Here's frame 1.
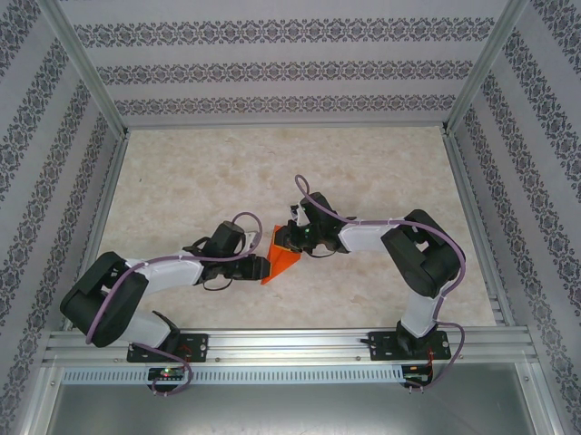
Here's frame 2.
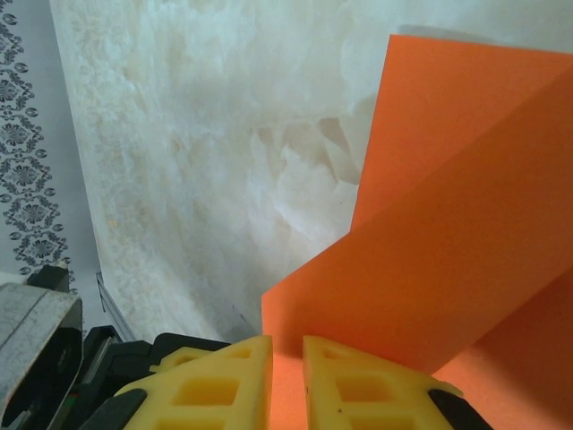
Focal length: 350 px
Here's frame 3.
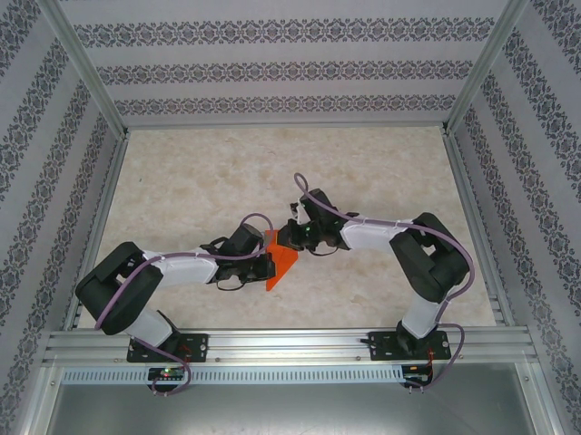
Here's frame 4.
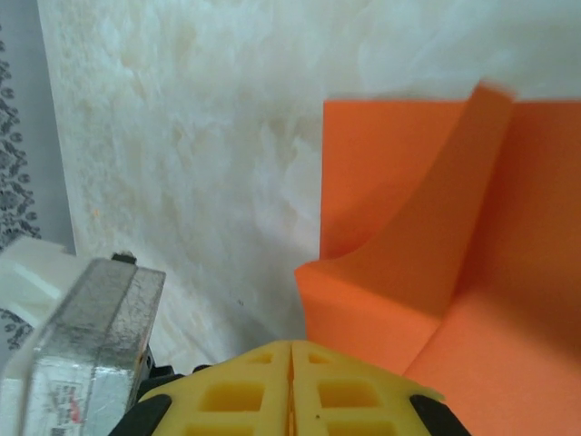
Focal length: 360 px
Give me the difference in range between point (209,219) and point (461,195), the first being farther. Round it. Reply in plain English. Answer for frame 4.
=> Approximately 12 cm.
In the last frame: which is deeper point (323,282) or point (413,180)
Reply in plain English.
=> Point (323,282), I'd say.
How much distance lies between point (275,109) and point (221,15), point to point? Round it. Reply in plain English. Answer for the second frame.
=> My estimate is 5 cm.
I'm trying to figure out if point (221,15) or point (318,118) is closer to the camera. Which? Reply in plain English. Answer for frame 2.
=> Point (318,118) is nearer the lens.
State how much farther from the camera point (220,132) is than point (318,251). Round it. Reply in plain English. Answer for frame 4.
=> Just about 4 cm.
